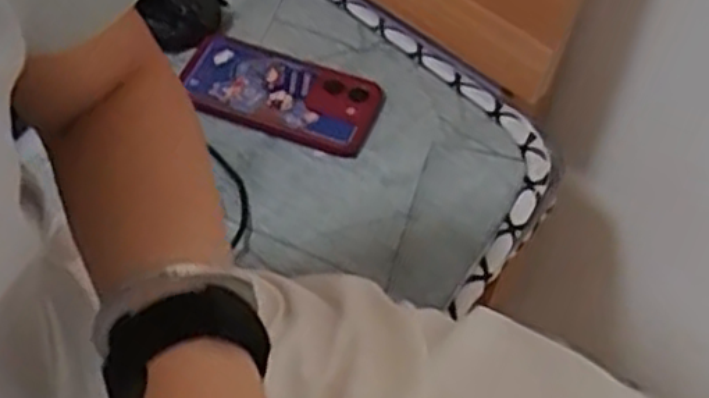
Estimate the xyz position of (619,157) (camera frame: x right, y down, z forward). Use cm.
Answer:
(23.9, -3.7, 80.5)

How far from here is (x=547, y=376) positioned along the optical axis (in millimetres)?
562

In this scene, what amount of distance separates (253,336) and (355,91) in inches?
16.90

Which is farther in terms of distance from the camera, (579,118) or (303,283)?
(579,118)

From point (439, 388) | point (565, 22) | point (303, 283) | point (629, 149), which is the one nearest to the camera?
point (439, 388)

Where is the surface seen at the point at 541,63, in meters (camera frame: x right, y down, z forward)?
(0.147, -0.107, 0.702)

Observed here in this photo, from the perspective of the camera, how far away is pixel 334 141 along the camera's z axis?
71.1 cm

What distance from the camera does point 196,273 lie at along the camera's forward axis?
0.328 metres

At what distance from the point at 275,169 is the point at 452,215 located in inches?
5.58

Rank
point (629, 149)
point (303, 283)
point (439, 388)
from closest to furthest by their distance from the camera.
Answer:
point (439, 388), point (303, 283), point (629, 149)

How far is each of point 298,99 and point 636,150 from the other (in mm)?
299

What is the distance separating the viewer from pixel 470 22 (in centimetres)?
72.2

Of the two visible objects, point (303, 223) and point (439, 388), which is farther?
point (303, 223)

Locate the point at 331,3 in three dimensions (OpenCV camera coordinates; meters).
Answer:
(-0.020, -0.174, 0.803)

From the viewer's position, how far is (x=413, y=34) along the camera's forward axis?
76.9 centimetres

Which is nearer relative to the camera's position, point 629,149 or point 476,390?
point 476,390

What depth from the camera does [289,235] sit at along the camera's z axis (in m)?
0.683

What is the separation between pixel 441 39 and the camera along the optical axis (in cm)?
75.4

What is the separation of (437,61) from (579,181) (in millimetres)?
217

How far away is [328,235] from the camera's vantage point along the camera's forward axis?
68.4cm

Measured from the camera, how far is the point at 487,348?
571 millimetres

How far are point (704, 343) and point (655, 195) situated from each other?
0.715 feet

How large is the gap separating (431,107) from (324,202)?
122 mm
